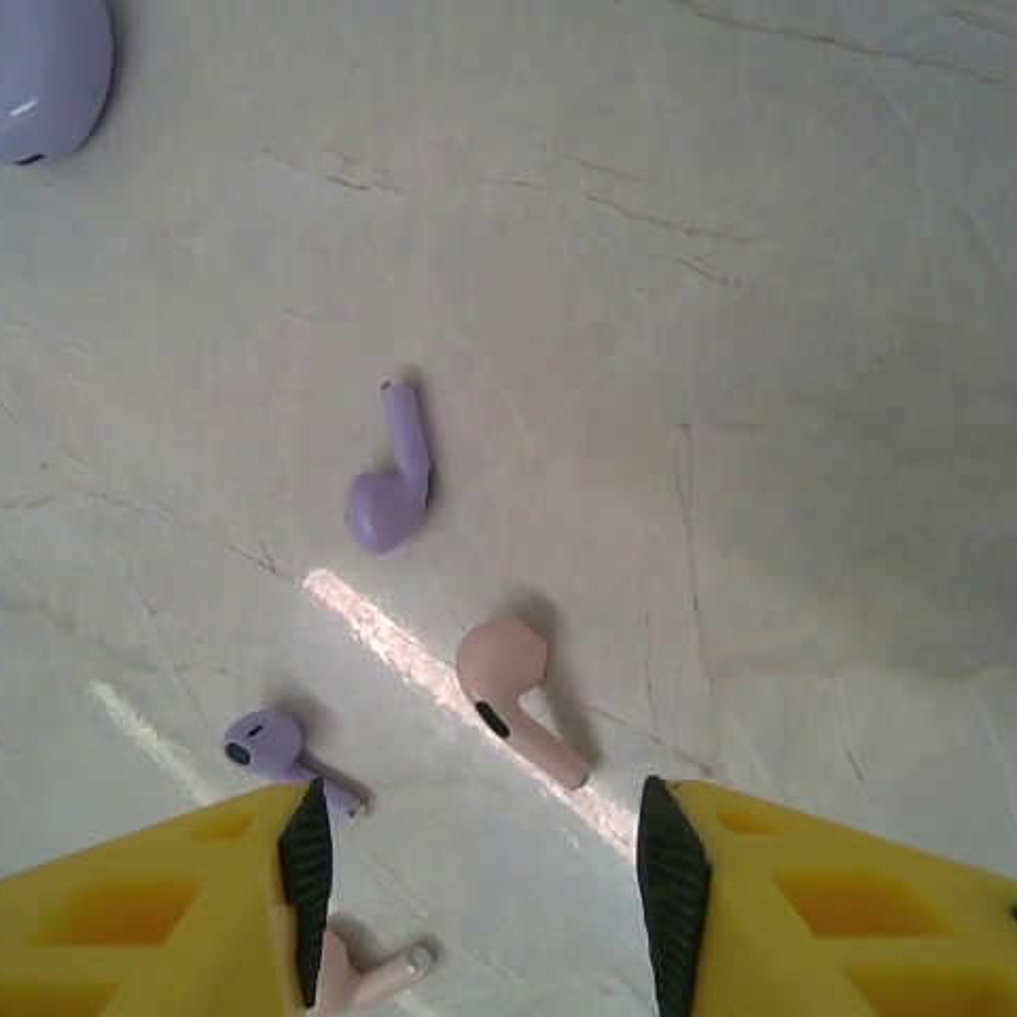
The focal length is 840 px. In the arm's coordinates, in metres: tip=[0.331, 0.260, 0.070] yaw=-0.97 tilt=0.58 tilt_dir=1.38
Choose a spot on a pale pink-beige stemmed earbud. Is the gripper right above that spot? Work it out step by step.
Pale pink-beige stemmed earbud: at (509, 687)
Spot straight below the gripper: (621, 690)
Offset right in the picture ≈ -0.017 m
Offset up in the picture ≈ 0.001 m
Picture right, in the arm's axes = (cos(yaw), sin(yaw)) = (cos(-0.97), sin(-0.97)) = (0.565, -0.825)
Picture up, in the arm's axes = (-sin(yaw), cos(yaw)) = (0.825, 0.565)
Move = offset right × picture right + offset up × picture up = -0.017 × (0.565, -0.825) + 0.001 × (0.825, 0.565) = (-0.009, 0.015) m
Target = tip + move = (0.331, 0.260) + (-0.009, 0.015) = (0.322, 0.275) m
Distance to move = √((-0.009)² + 0.015²) = 0.017 m
Lined up (within 0.02 m)? 0.017 < 0.02, so yes
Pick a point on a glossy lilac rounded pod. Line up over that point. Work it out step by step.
Glossy lilac rounded pod: at (13, 73)
Spot straight below the gripper: (621, 690)
Offset right in the picture ≈ -0.124 m
Offset up in the picture ≈ 0.124 m
Picture right, in the arm's axes = (cos(yaw), sin(yaw)) = (cos(-0.97), sin(-0.97)) = (0.565, -0.825)
Picture up, in the arm's axes = (-sin(yaw), cos(yaw)) = (0.825, 0.565)
Move = offset right × picture right + offset up × picture up = -0.124 × (0.565, -0.825) + 0.124 × (0.825, 0.565) = (0.032, 0.172) m
Target = tip + move = (0.331, 0.260) + (0.032, 0.172) = (0.363, 0.432) m
Distance to move = √(0.032² + 0.172²) = 0.175 m
Lined up before moving (within 0.02 m)? 0.175 ≥ 0.02, so no
